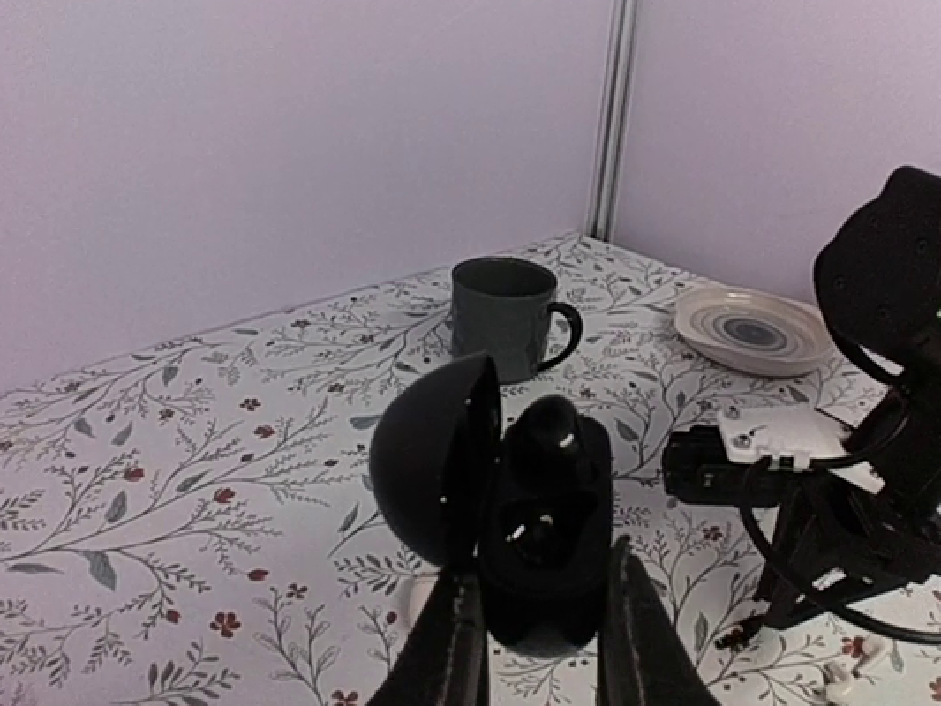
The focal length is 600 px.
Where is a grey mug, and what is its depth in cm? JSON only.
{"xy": [505, 316], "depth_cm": 48.0}
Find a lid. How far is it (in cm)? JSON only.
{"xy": [436, 459], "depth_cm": 8.0}
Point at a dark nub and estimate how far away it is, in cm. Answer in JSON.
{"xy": [549, 429], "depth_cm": 9.9}
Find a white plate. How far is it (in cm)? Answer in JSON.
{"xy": [752, 327], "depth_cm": 65.6}
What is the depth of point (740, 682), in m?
0.253
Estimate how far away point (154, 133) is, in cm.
43.6
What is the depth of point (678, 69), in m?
0.828
